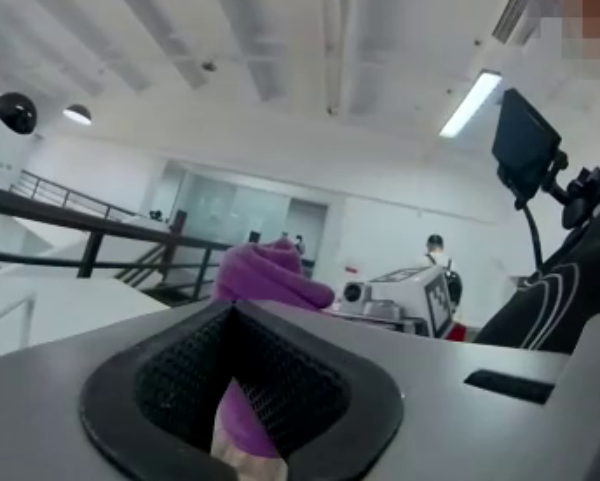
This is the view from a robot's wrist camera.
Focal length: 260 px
Which has the larger distance to the camera, the cloth at pixel <272, 272> or pixel <107, 185>?
Answer:
pixel <107, 185>
How far into the scene is pixel <300, 236>, counting from the camera? Use cm. Leave out the unit.
Answer:
653
I'm wondering how far the cloth at pixel <272, 272> is from pixel <464, 67>. Use cm. Leave out the unit.
Answer:
398
How far into the scene is pixel <428, 65>, counting from the camera? Use cm. Leave out the unit.
Answer:
293
How far away from the viewer does the dark ball at pixel <16, 112> sit? Use cm. Leave out the unit.
Answer:
18
is pixel <353, 7> nearer to camera compared to pixel <464, 67>
Answer:
yes
